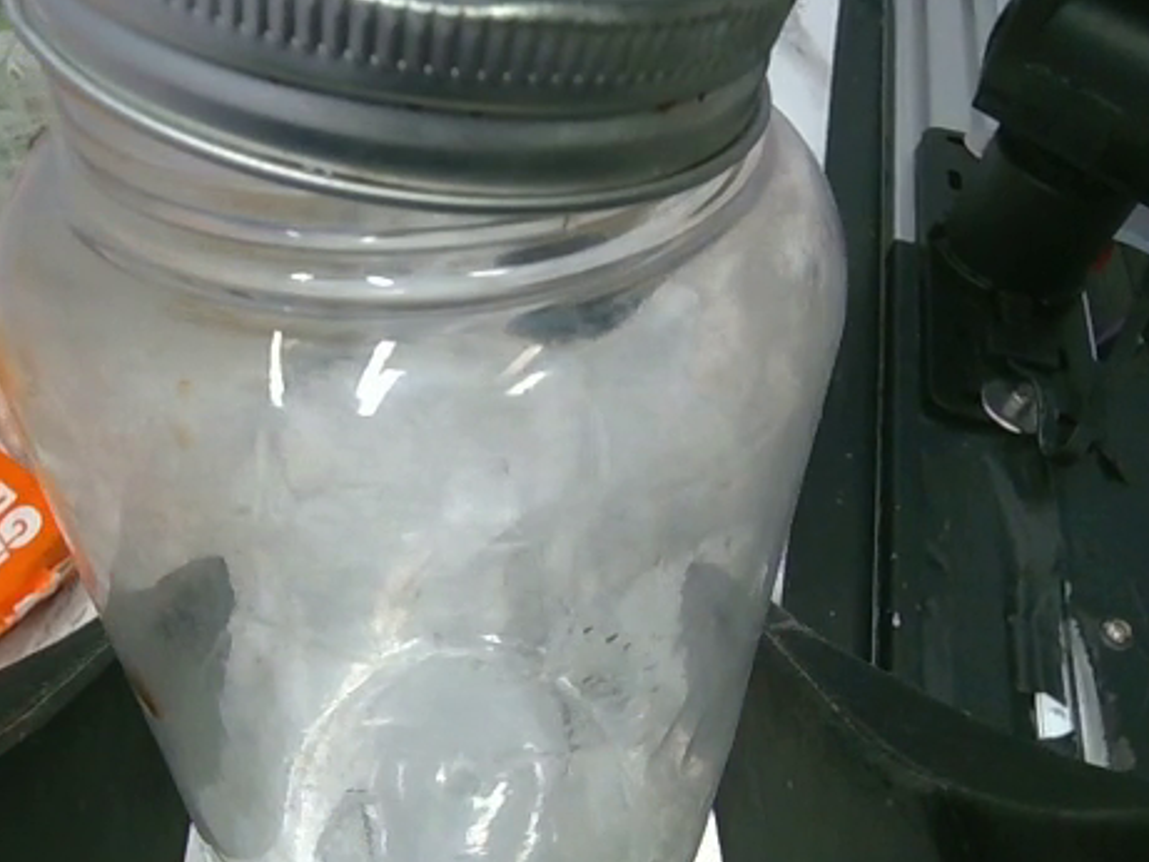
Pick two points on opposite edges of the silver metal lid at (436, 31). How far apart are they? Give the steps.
Real size ≈ 4.6 cm
Edge pixels: (23, 31), (778, 31)
Size in pixels = 778 - 23 = 755 px
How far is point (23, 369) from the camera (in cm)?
6.8
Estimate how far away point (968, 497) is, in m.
0.367
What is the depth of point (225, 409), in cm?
6.0
